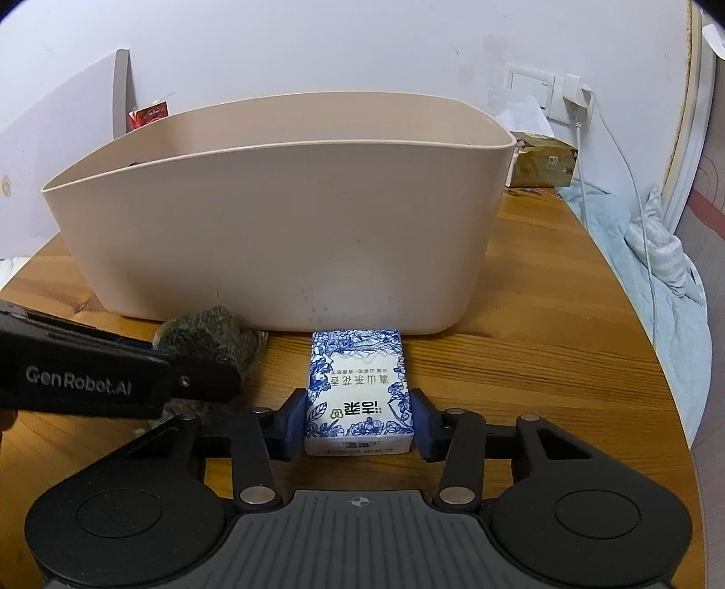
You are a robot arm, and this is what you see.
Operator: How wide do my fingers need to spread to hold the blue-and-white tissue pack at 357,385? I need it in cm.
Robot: ~4 centimeters
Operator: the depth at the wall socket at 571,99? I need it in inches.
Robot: ~15 inches
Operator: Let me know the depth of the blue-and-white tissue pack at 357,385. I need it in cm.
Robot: ~14 centimeters
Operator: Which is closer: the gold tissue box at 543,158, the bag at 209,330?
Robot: the bag
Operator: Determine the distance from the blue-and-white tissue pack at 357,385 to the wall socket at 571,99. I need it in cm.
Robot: ~58 centimeters
